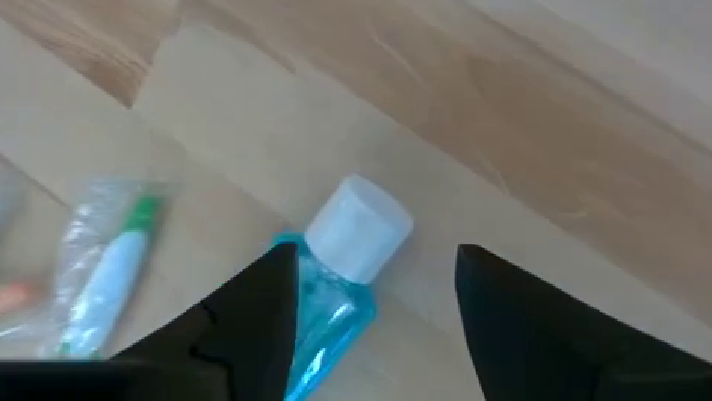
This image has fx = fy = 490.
Using depth, how far is the blue bottle at pixel x=330, y=301 from pixel x=41, y=307?
A: 73 mm B: 118 mm
B
Using depth, how far is pixel x=304, y=321 from pixel x=114, y=230?
A: 40 mm B: 75 mm
B
Using depth, how far is pixel x=85, y=271 from pixel x=514, y=279?
A: 33 mm B: 71 mm C: 151 mm
C
Using depth, how far is pixel x=405, y=195 from pixel x=591, y=333?
A: 76 mm B: 35 mm
A
Could you check if pixel x=85, y=271 is closer to the camera than 70 mm?
A: No B: Yes
A
